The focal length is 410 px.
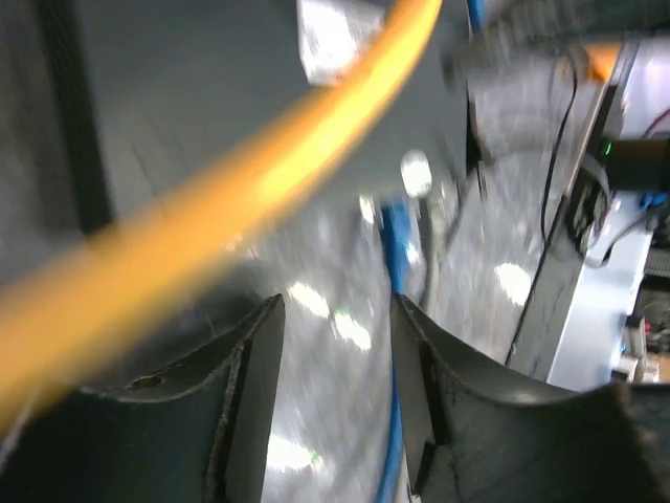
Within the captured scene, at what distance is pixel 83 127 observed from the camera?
85 mm

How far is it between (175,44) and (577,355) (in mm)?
579

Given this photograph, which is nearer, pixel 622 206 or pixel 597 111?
pixel 597 111

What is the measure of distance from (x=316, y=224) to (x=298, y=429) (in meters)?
0.088

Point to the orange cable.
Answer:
(209, 210)

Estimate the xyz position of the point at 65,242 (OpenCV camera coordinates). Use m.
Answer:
(-0.070, -0.003, 0.103)

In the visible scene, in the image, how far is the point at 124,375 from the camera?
11.9cm

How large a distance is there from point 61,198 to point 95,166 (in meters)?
0.025

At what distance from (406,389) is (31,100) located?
114 mm

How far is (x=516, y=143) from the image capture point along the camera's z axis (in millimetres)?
299

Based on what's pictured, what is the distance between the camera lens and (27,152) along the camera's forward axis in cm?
9.5

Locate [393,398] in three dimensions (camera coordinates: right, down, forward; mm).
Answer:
(29, 80, 226)

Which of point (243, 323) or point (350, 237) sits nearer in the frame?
point (243, 323)

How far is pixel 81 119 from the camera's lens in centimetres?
8.4

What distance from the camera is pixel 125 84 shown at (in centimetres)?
8.5

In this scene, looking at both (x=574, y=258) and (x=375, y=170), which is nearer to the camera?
(x=375, y=170)

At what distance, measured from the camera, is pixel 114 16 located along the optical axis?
0.081m

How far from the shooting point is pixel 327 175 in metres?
0.131
